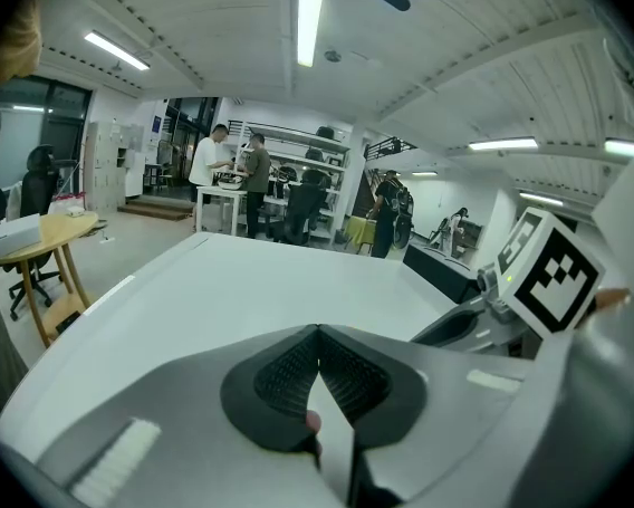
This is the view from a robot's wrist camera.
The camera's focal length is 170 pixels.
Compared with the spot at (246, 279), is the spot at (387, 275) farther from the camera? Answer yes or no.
yes

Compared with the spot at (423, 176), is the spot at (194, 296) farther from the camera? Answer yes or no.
no

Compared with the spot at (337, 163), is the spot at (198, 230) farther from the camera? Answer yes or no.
no

